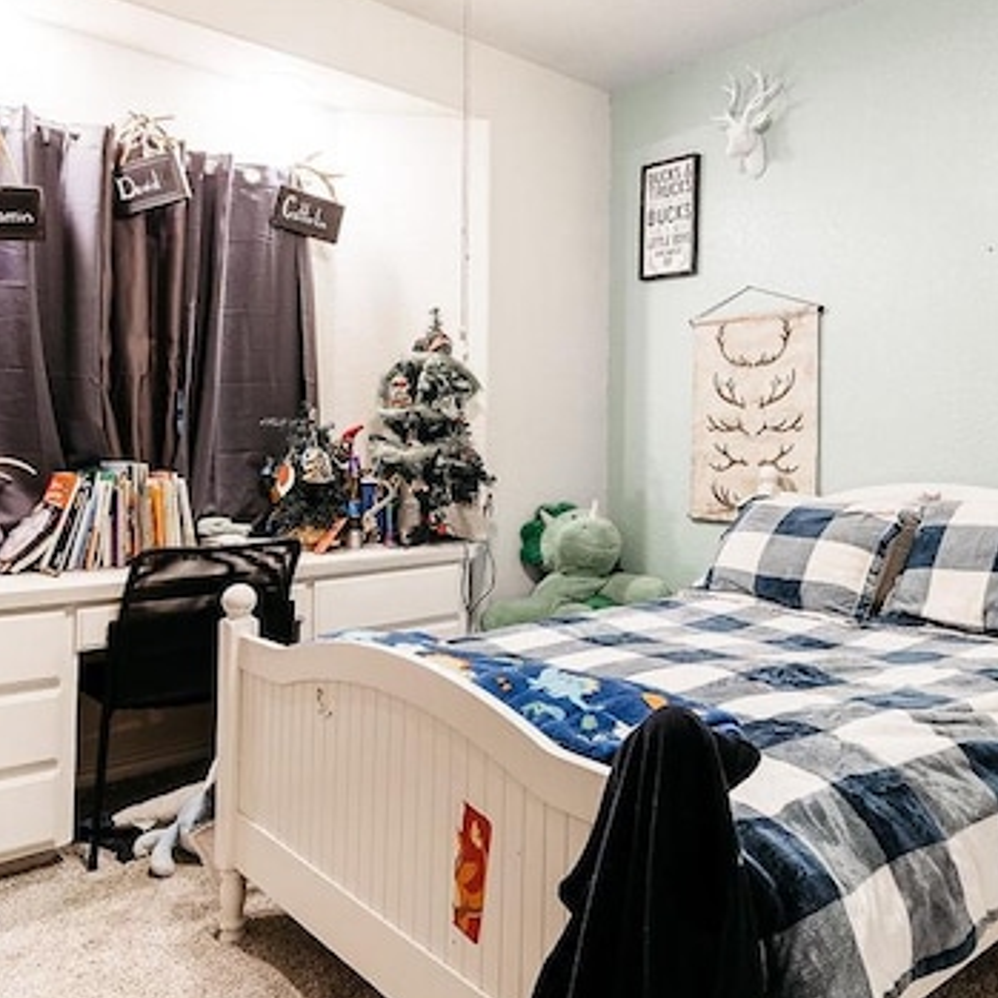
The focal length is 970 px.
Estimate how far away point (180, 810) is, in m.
2.50
